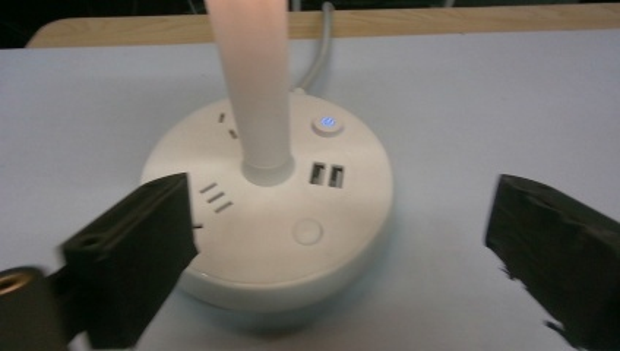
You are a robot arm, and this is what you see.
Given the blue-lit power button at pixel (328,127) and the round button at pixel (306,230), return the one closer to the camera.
round button
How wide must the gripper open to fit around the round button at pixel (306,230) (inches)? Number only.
0.5
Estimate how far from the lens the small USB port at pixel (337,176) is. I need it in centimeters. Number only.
14.2
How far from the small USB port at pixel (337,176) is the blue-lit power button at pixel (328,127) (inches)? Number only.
1.1
